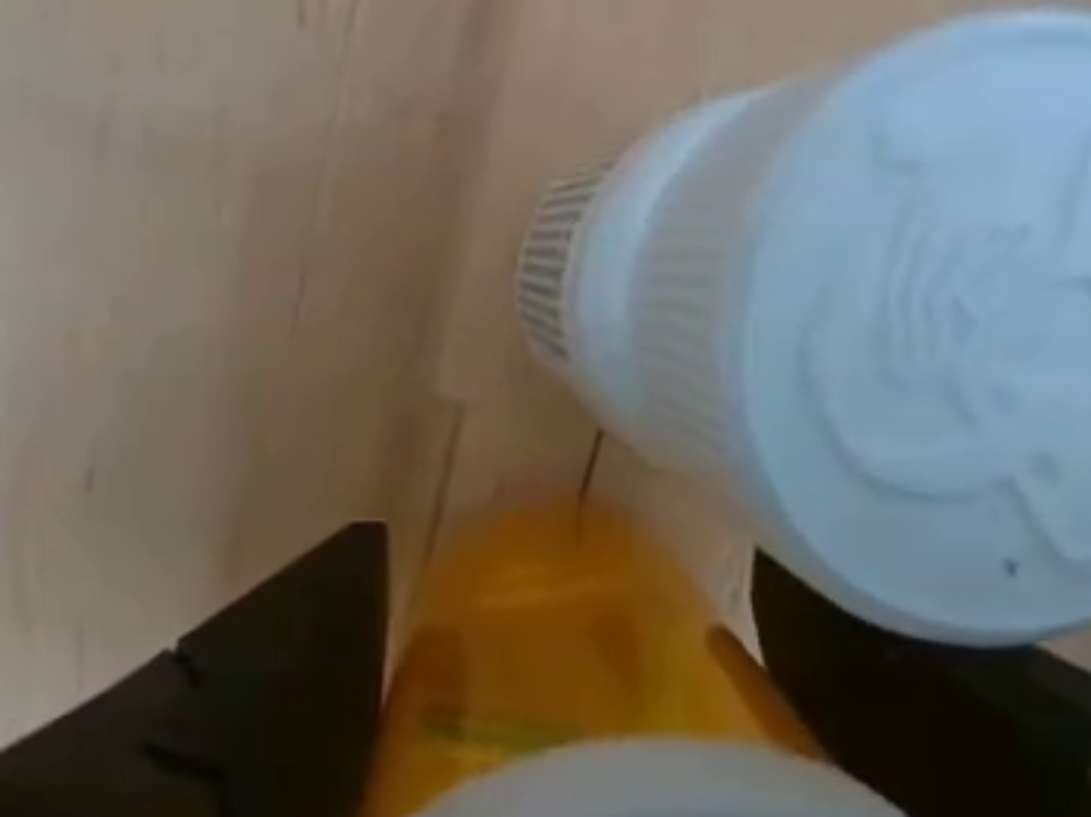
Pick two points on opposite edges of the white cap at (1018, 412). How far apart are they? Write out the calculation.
True span ≈ 3.1 cm
Edge pixels: (1018, 13), (1018, 639)
Apparent span = 639 - 13 = 626 px
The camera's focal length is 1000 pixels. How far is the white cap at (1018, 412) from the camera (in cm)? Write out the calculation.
Depth = focal length · true span / apparent span = 1000 · 3.1 / 626 = 5.0 cm
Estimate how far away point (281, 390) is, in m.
0.113
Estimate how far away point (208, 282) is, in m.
0.110
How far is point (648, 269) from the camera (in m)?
0.062
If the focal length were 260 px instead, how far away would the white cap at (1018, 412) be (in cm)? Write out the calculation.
Depth = focal length · true span / apparent span = 260 · 3.1 / 626 = 1.3 cm
